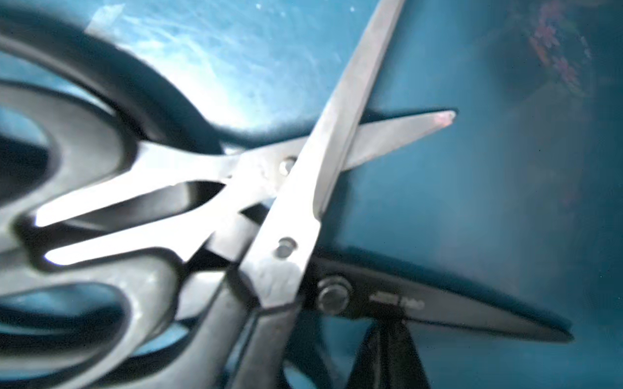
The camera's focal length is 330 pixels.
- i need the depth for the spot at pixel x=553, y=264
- 0.090 metres
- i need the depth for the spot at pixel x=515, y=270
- 0.091 metres
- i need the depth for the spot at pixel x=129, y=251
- 0.085 metres
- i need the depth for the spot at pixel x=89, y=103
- 0.076 metres
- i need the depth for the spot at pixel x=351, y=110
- 0.074 metres
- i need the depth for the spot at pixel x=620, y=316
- 0.095 metres
